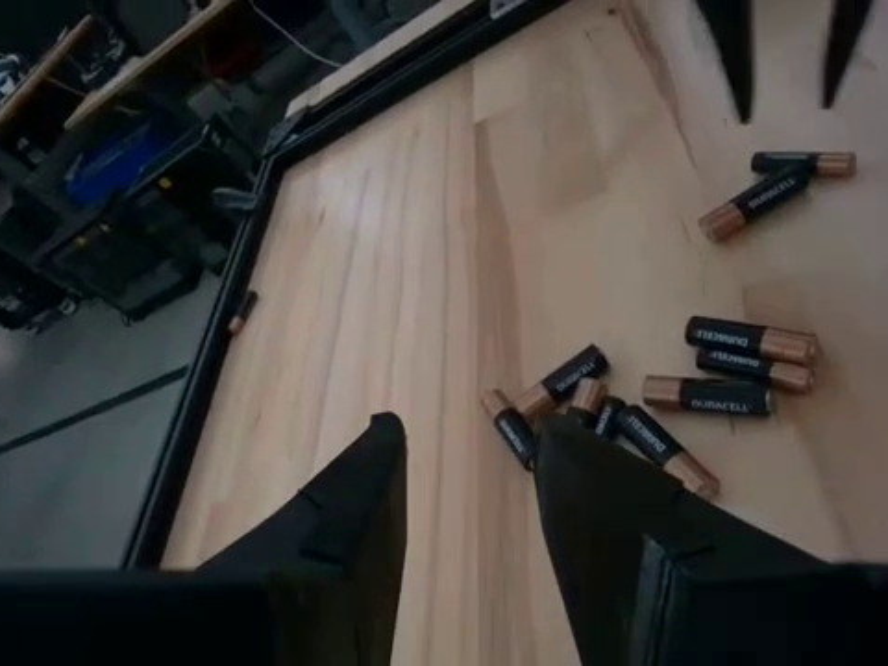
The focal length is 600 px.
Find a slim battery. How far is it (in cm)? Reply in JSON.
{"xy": [646, 433], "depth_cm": 24.9}
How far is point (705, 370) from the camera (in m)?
0.261
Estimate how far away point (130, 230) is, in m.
2.648
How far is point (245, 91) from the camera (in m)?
3.702
